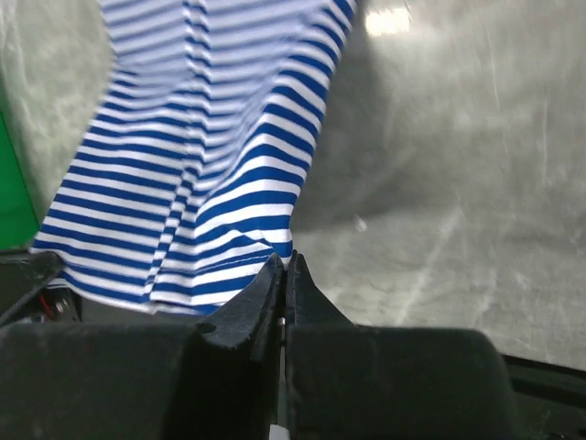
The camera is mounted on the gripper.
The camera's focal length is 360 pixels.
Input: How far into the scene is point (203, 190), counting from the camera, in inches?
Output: 8.2 in
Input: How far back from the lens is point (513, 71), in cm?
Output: 15.7 cm
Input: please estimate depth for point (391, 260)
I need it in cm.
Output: 21.5 cm
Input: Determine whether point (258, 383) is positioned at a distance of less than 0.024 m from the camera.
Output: No
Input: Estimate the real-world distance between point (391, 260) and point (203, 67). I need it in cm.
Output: 16.2 cm
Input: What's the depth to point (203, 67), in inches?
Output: 8.5 in
